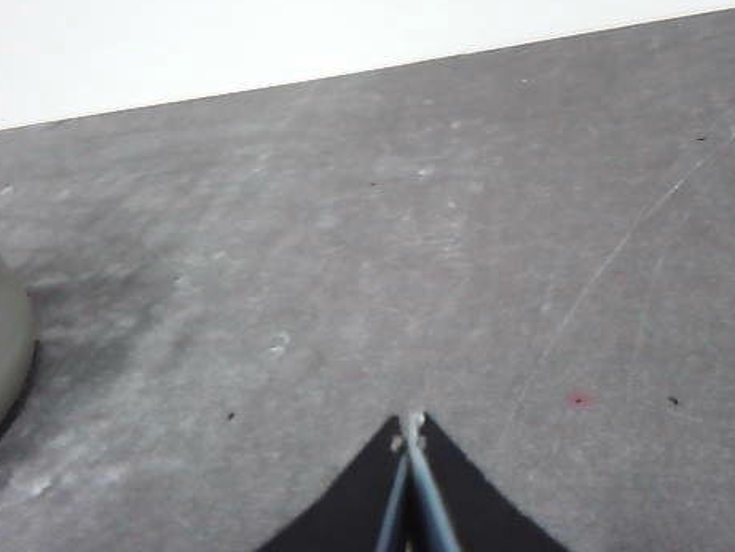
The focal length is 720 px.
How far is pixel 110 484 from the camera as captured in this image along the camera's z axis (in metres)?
0.319

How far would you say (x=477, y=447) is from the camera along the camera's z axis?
0.285m

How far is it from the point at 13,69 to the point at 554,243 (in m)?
0.719

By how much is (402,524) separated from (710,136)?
43.5cm

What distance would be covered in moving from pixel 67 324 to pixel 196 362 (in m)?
0.114

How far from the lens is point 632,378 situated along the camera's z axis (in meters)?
0.295

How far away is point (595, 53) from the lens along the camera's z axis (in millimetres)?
654

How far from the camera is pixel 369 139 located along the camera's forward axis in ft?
1.963

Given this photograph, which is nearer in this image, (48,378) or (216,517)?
(216,517)

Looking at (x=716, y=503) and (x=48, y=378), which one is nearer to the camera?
(x=716, y=503)

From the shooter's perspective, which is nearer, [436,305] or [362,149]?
[436,305]

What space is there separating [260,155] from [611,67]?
1.015 feet

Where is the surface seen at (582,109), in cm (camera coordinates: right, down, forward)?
(16.6, -12.9, 55.0)

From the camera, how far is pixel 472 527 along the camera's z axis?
86mm

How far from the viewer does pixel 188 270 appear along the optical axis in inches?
18.60

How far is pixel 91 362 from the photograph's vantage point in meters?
0.406

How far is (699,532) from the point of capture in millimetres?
230

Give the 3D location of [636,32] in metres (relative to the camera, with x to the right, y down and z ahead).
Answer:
(0.256, -0.231, 0.678)

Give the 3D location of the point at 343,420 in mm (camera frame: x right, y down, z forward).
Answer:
(-11, 64, 318)

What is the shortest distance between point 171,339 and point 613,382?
240 millimetres

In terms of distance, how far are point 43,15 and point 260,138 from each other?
337 millimetres

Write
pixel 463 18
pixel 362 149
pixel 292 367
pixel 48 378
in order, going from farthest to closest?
pixel 463 18
pixel 362 149
pixel 48 378
pixel 292 367

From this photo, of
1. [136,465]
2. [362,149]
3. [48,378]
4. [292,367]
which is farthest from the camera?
[362,149]
